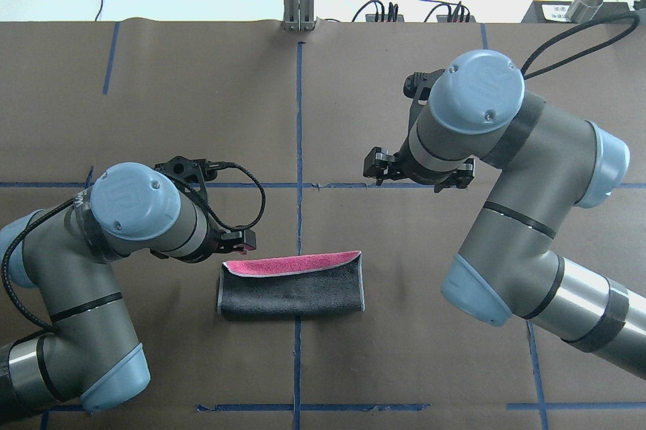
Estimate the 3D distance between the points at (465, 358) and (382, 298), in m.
0.168
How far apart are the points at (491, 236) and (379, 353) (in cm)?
38.6
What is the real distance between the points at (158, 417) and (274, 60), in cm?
72.9
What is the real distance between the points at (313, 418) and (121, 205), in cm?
47.3
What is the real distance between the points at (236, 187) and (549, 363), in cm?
63.1
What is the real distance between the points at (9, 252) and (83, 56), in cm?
68.5
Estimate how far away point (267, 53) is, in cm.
101.3
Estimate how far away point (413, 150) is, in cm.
56.0
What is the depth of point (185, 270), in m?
0.834
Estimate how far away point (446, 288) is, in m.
0.485
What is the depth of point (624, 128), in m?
0.947
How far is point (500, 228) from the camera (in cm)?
45.6
